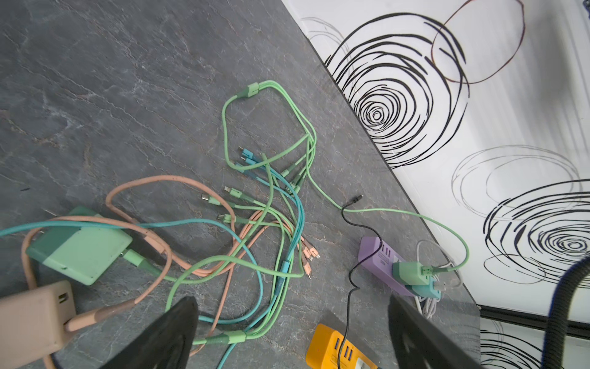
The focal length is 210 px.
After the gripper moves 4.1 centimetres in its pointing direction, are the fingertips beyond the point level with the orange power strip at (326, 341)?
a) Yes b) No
b) No
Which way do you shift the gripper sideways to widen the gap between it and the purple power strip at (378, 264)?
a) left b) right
a) left
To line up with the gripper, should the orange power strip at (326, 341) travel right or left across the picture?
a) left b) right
a) left
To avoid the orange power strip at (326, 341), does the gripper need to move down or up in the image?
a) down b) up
b) up
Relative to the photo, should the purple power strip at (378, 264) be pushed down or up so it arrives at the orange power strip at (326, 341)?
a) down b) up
a) down
